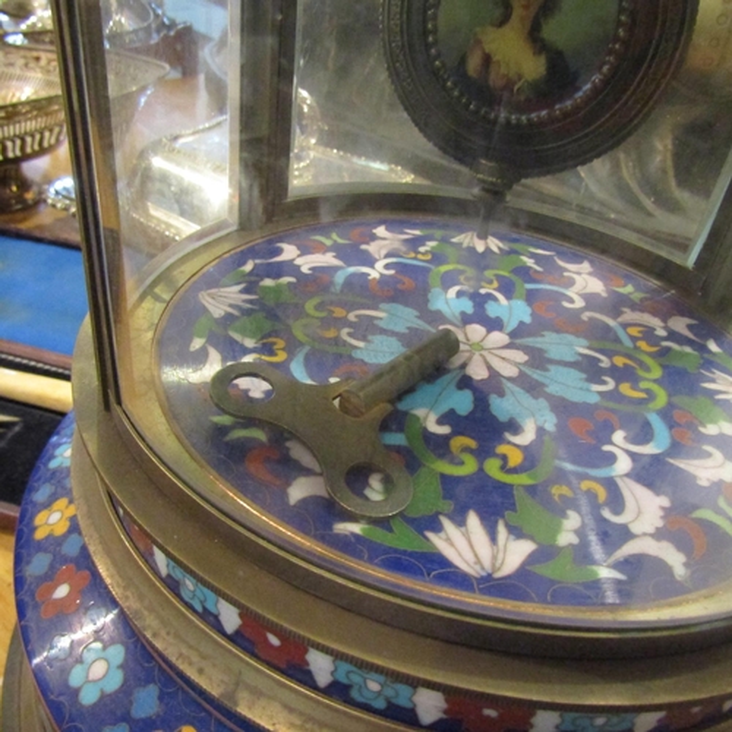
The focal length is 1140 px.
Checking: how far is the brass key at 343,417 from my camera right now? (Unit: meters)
0.208
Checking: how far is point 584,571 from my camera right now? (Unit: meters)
0.186
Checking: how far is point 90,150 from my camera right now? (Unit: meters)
0.180
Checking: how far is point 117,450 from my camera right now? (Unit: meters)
0.204
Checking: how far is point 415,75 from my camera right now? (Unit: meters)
0.234
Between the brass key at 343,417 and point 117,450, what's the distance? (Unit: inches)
1.6
